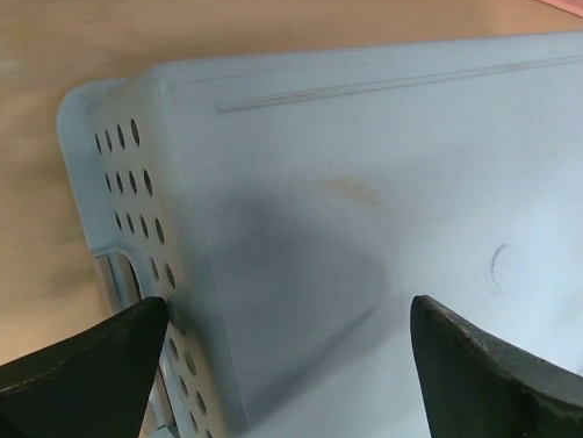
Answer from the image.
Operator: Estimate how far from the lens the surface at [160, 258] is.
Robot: ~14cm
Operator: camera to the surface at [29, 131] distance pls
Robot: ~17cm
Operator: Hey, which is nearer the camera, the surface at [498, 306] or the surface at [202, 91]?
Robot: The surface at [202, 91]
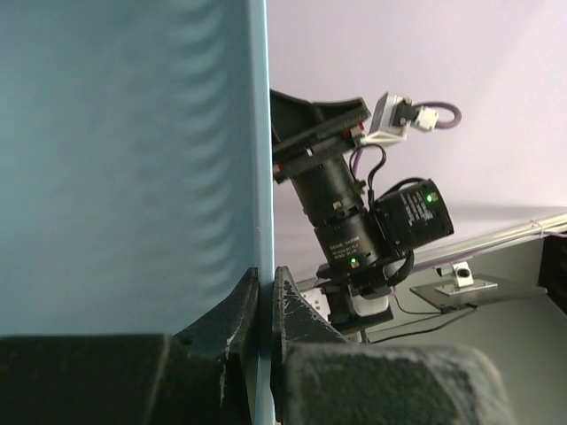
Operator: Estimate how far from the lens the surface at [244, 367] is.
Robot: ~7cm
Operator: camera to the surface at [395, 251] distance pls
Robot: ~33cm
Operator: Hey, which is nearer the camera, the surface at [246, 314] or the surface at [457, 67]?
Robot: The surface at [246, 314]
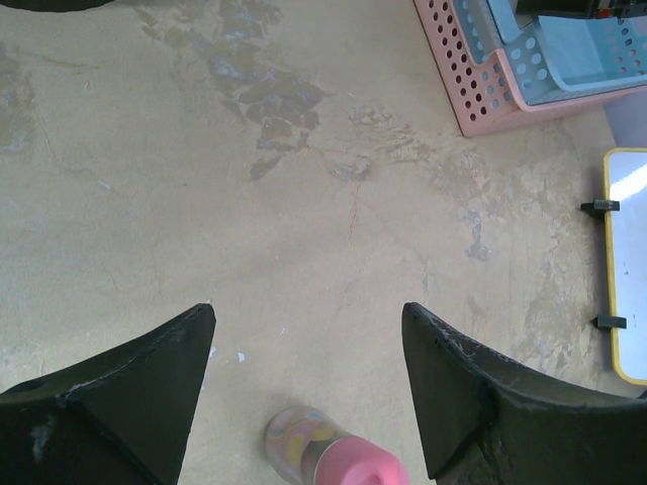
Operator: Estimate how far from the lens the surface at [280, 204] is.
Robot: ~33cm
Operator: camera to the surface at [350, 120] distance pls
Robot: ~38cm
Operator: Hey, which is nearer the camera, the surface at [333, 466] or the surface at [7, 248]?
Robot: The surface at [333, 466]
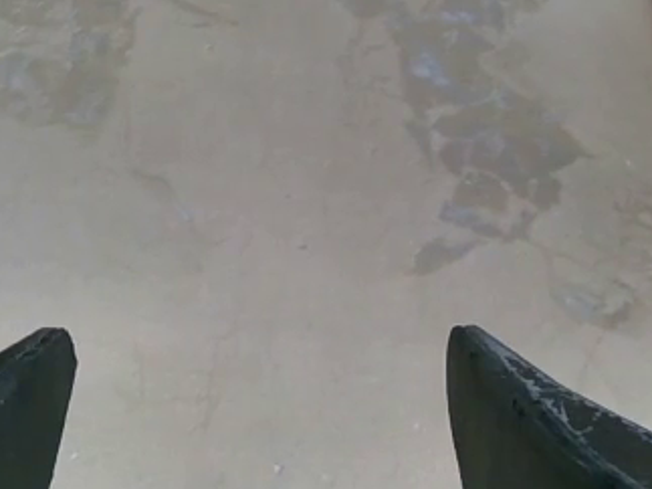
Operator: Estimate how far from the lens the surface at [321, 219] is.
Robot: ~34cm
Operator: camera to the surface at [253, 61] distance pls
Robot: ~34cm
